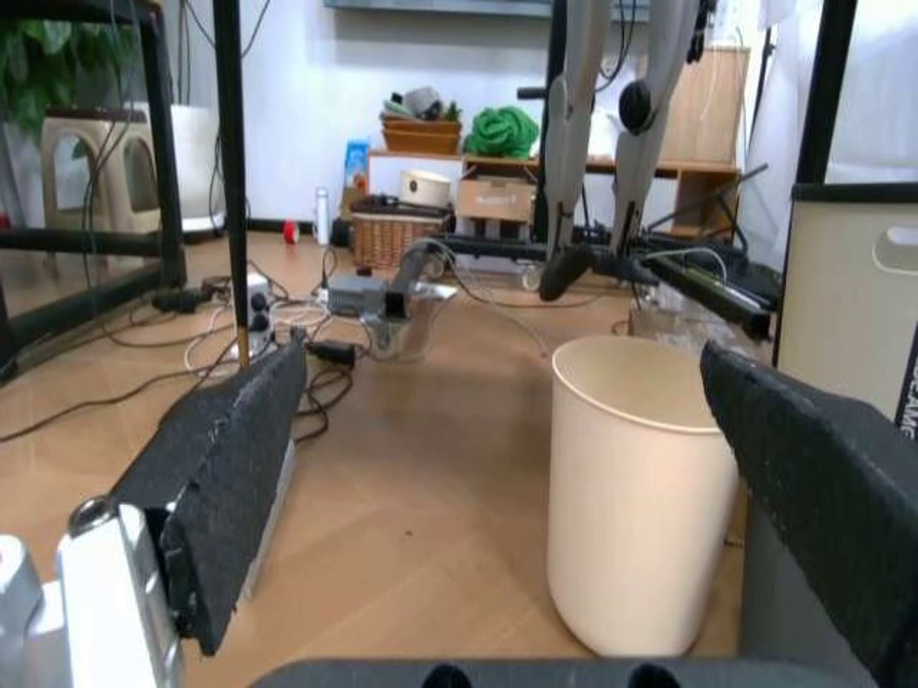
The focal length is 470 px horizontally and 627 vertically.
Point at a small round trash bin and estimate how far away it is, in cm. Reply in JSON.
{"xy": [641, 490], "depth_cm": 46.2}
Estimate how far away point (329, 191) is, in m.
2.625
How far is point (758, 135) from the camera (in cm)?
206.0
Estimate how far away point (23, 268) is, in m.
1.780
